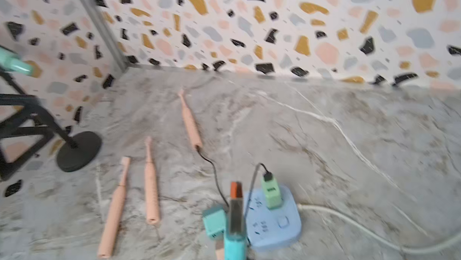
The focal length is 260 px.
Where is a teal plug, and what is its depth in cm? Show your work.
Position in the image: (270, 186)
Edges: (265, 172), (276, 207)
Size in pixels = √((276 - 265)² + (207 - 172)²) = 37 px
True size ≈ 5.8 cm
Depth = focal length × true size / size in pixels = 260 × 5.8 / 37 = 40.8 cm
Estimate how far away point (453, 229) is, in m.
0.398
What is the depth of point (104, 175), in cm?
60.2
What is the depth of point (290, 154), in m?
0.541
